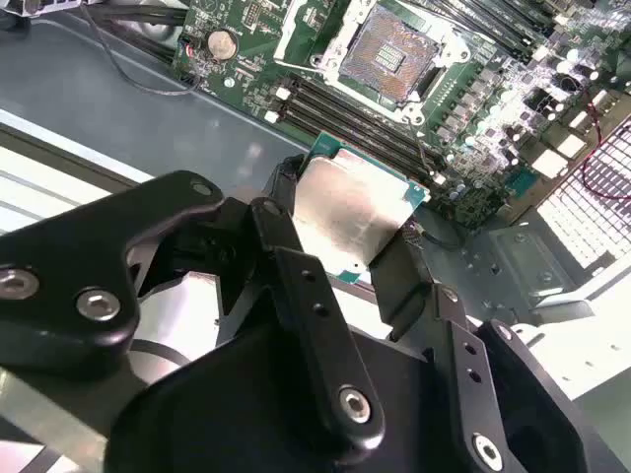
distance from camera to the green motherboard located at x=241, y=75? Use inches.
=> 11.9 in
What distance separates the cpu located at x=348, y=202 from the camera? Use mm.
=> 148 mm
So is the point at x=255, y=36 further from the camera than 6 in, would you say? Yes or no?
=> yes
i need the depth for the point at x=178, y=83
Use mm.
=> 300 mm
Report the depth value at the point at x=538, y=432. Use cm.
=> 9.1 cm
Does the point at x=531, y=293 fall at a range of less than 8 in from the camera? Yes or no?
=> no
